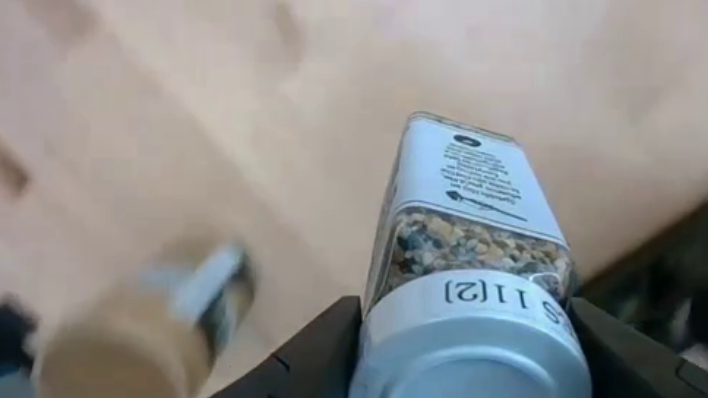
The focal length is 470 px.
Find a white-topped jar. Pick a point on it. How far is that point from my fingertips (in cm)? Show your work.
Where the fingertips would meet: pixel (466, 316), depth ≈ 10.9 cm
White-topped jar: pixel (471, 384), depth ≈ 7.9 cm
Forward = object depth − fingertip depth = 7.9 − 10.9 = -3.0 cm
Right of the fingertips ≈ -0.2 cm
Down from the fingertips ≈ 0.6 cm
Total distance = √(forward² + right² + down²) = √((-3.0)² + (-0.2)² + 0.6²) = 3.1 cm
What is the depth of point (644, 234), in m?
0.284
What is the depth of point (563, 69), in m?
0.253
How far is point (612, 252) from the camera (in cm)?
28.8
